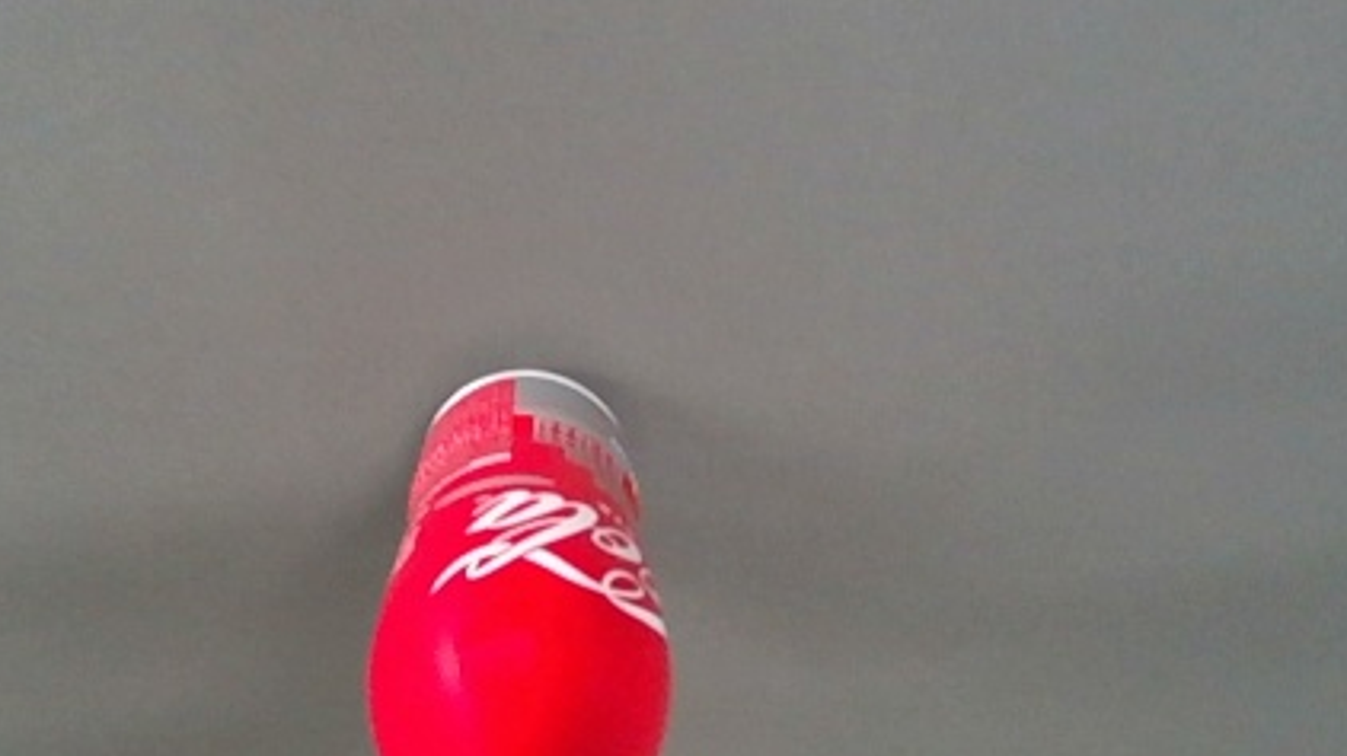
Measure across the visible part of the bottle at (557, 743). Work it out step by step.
Physical size ≈ 4.3 cm
Opposite edges: (378, 743), (659, 743)
Size in the image = 659 − 378 = 281 px
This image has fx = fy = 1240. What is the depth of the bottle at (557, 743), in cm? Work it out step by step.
Distance from the camera = focal length × physical size / size in the image = 1240 × 4.3 / 281 = 19.0 cm
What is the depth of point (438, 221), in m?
0.296
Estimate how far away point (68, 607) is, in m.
0.327
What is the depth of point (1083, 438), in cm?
32.6
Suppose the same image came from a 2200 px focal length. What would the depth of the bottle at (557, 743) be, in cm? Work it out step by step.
Distance from the camera = focal length × physical size / size in the image = 2200 × 4.3 / 281 = 33.7 cm
